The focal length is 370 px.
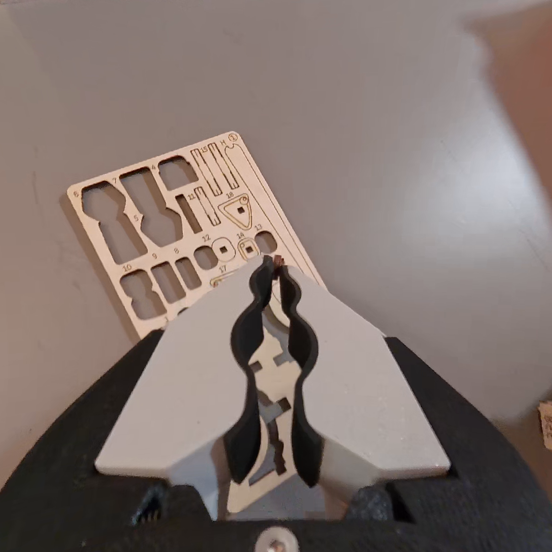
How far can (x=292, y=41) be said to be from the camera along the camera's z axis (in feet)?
0.76

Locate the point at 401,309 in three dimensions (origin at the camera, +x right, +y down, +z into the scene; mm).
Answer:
(68, 19, 195)

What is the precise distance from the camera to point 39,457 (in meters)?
0.07

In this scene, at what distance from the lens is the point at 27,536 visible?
0.05m

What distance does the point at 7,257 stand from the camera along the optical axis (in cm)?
16.8

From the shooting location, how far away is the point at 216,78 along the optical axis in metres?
0.21

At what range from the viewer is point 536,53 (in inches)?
10.60

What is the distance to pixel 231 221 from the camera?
190mm

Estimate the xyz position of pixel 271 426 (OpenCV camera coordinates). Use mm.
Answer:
(-2, 71, 167)

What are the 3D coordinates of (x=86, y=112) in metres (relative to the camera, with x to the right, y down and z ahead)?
(-0.095, -0.081, 0.195)

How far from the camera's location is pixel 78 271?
0.17 metres

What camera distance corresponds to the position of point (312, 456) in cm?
7.1
